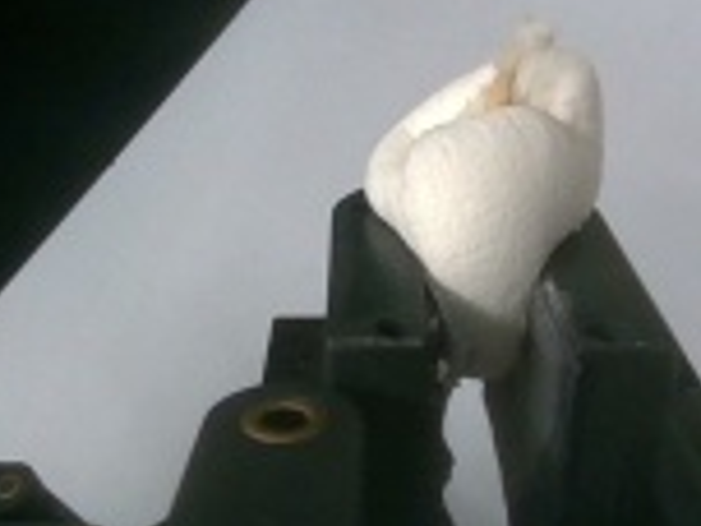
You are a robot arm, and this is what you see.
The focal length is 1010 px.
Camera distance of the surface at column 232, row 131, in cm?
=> That's 42.4 centimeters.
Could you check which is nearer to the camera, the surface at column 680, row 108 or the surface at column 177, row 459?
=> It looks like the surface at column 680, row 108 is nearer.
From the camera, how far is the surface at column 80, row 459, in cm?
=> Somewhere near 36.5 centimeters.
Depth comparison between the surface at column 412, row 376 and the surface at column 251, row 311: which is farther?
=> It's the surface at column 251, row 311.
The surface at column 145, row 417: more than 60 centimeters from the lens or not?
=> no
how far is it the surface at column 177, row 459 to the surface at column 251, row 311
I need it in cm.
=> The distance is about 5.6 centimeters.
